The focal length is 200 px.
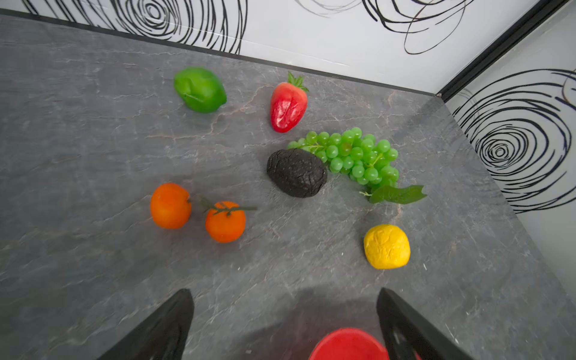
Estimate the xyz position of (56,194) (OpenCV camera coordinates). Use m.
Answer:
(-0.229, 0.010, 0.200)

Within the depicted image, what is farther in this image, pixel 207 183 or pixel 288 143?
pixel 288 143

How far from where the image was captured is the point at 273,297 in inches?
8.77

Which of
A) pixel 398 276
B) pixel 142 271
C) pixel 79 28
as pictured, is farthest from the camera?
pixel 79 28

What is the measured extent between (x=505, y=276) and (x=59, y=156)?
2.209 feet

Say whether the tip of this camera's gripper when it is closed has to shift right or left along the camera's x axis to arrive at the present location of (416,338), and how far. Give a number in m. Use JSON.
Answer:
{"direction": "right", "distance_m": 0.044}

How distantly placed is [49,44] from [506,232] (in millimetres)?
822

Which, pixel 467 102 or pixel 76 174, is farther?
pixel 467 102

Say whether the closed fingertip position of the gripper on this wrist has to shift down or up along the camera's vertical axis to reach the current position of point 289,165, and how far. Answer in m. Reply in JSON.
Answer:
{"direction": "up", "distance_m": 0.071}

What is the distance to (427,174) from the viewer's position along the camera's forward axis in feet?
1.345

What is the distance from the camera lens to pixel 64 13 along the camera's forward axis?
1.014ft

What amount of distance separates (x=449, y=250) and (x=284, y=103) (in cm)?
35.6

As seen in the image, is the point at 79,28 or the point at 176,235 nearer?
the point at 176,235

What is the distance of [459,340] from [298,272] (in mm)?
243

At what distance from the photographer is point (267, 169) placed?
276 millimetres

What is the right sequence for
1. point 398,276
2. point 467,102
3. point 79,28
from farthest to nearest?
point 467,102
point 79,28
point 398,276

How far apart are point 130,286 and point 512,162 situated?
78.7cm

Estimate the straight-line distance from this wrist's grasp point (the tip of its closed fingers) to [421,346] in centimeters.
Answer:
5.3

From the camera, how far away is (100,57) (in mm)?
282

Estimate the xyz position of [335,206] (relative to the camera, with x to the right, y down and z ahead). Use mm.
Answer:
(74, 33, 302)

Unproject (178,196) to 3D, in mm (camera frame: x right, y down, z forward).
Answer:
(-107, 12, 201)

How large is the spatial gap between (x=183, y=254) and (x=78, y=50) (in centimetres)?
30.6

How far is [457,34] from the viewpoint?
471mm

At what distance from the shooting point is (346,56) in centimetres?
46.3

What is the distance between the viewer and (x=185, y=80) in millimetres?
261

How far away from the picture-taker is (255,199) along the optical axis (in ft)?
0.871

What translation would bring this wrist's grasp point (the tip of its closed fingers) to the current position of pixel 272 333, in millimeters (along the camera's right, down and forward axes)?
(-13, 95, 115)
